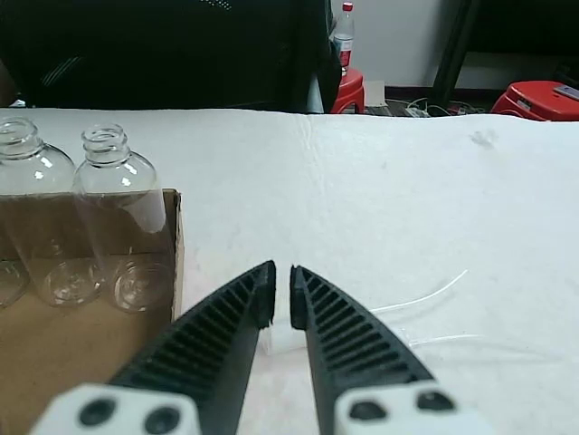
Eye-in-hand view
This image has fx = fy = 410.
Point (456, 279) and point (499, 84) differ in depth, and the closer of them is point (456, 279).
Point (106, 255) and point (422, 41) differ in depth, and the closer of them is point (106, 255).
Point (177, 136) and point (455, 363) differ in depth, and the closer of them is point (455, 363).
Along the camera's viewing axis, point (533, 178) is 0.406 metres out.
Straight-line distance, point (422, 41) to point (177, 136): 1.841 metres.
